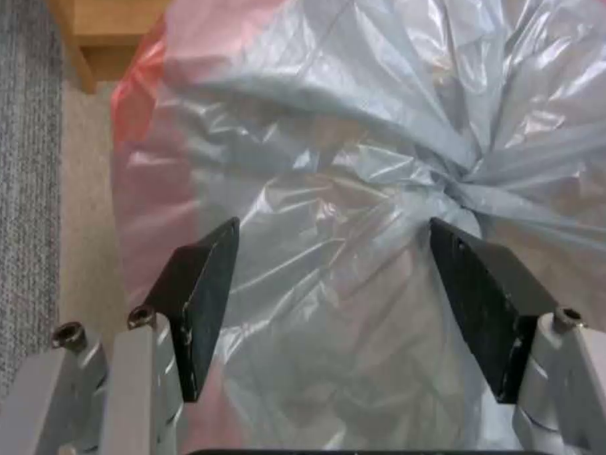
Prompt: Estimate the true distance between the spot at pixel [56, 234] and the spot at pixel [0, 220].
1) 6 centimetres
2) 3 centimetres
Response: 1

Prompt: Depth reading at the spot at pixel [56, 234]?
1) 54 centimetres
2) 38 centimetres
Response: 2

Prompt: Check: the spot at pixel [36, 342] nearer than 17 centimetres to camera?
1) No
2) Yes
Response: 1

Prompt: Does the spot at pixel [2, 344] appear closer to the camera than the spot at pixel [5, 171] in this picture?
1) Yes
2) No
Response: 1

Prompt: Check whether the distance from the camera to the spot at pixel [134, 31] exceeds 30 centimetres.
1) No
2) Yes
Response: 2

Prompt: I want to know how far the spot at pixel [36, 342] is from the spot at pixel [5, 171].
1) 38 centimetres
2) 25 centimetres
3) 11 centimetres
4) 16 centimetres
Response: 4

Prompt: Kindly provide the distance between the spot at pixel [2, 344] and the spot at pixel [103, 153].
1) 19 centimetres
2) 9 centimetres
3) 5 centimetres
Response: 1

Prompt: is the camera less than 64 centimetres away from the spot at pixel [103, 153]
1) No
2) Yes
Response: 2

